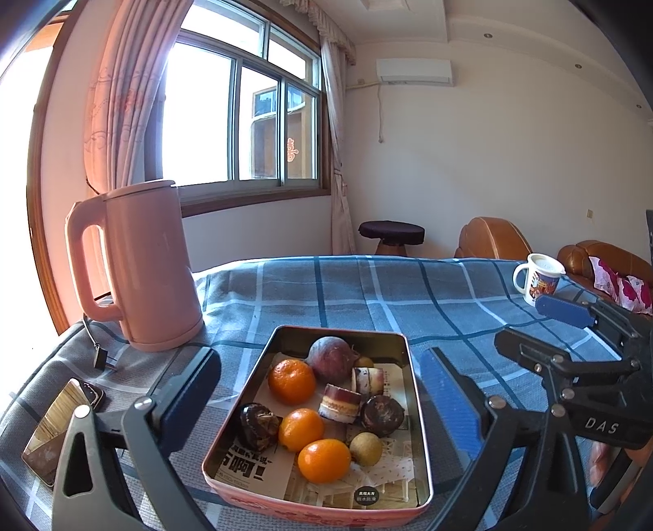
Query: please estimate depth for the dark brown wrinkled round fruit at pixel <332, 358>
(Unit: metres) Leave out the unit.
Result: 0.238
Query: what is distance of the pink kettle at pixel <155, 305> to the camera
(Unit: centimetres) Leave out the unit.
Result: 28.3
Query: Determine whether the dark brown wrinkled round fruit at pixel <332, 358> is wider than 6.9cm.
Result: No
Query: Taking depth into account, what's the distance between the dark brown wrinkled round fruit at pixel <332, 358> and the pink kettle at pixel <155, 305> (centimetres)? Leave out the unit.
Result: 24.2
